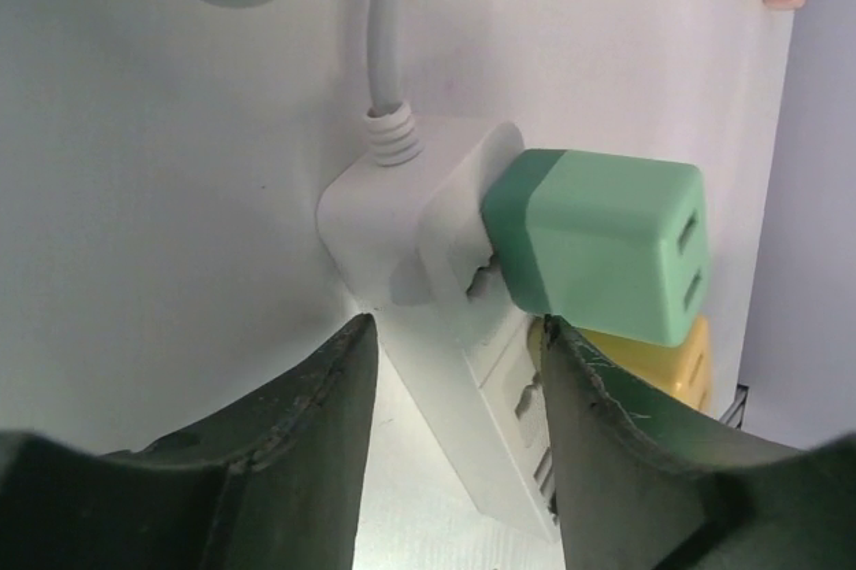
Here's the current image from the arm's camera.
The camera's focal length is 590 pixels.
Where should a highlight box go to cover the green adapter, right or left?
right
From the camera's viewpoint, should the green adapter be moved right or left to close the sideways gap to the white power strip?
left
